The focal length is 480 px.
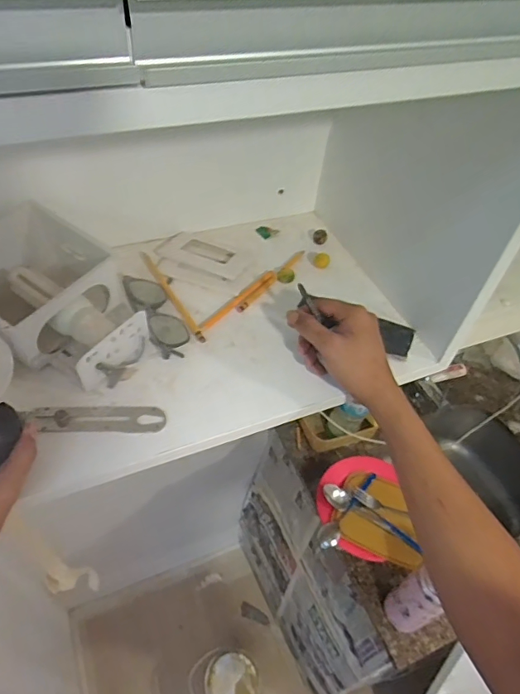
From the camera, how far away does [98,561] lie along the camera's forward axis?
1.75 m

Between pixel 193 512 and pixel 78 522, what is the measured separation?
42.0 cm

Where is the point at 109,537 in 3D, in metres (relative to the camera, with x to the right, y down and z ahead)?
(-0.550, 0.696, 1.776)

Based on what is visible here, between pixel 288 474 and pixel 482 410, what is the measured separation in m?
0.56

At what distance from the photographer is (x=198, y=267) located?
0.65m

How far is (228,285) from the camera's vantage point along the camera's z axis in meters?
0.64

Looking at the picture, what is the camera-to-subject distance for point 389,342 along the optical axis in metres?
0.60

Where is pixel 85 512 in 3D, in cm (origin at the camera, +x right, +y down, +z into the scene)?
(-62.8, 59.5, 174.7)

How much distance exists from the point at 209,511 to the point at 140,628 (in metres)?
0.46

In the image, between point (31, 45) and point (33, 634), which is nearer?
point (31, 45)

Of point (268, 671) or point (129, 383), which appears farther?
point (268, 671)

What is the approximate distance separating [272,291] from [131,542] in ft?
4.91

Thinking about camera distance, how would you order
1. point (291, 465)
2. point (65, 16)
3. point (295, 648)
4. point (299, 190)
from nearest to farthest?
1. point (65, 16)
2. point (299, 190)
3. point (291, 465)
4. point (295, 648)

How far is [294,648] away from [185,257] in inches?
58.41

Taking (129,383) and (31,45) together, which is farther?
(129,383)

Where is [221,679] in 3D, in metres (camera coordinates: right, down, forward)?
(-0.115, 0.992, 1.448)

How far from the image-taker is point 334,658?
51.81 inches

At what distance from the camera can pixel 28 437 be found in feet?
1.44

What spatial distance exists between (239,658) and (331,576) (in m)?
0.56

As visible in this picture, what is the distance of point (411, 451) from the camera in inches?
18.44

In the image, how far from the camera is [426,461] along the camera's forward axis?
1.511 feet

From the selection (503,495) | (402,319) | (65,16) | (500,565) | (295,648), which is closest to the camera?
(65,16)

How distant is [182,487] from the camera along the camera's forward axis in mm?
1881
